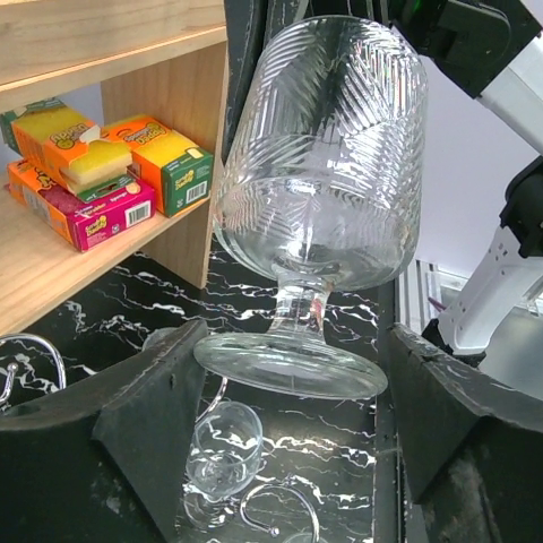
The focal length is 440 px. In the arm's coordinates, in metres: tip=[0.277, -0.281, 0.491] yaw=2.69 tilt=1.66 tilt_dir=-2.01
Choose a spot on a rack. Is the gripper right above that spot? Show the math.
Rack: at (154, 53)
Spot straight below the gripper: (294, 332)
Error right in the image ≈ -0.124 m
Error up in the image ≈ 0.328 m
Image right, in the arm's axes = (cos(yaw), sin(yaw)) = (cos(2.69), sin(2.69)) = (-0.900, 0.436)
Image up, in the arm's axes = (-sin(yaw), cos(yaw)) = (-0.436, -0.900)
Move = error right * image right + error up * image up = -0.124 * (-0.900, 0.436) + 0.328 * (-0.436, -0.900) = (-0.031, -0.349) m
Goal = tip + move = (0.277, -0.281) + (-0.031, -0.349) = (0.246, -0.630) m
Distance to move = sqrt((-0.031)^2 + (-0.349)^2) = 0.350 m
Lined up (within 0.02 m)? 0.350 >= 0.02, so no
